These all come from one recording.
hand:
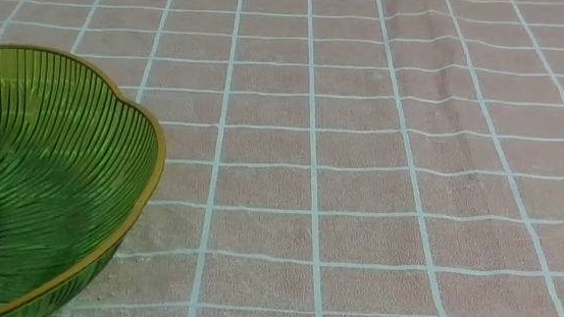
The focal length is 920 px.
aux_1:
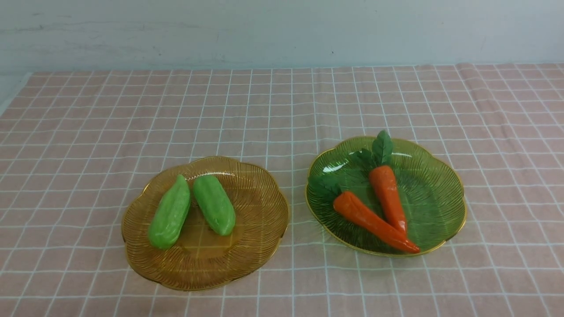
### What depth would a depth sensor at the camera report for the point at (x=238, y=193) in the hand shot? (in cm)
43.9

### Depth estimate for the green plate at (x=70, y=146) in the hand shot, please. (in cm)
44.3

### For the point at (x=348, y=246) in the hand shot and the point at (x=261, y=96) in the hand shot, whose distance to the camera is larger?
point at (x=261, y=96) in the hand shot

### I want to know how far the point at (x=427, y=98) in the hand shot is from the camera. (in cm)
53.2

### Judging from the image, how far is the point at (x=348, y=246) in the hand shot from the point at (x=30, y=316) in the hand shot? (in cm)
14.4

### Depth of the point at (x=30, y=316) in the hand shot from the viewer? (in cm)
33.0

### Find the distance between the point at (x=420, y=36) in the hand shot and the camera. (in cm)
60.5

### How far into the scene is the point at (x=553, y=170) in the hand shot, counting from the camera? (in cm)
47.1

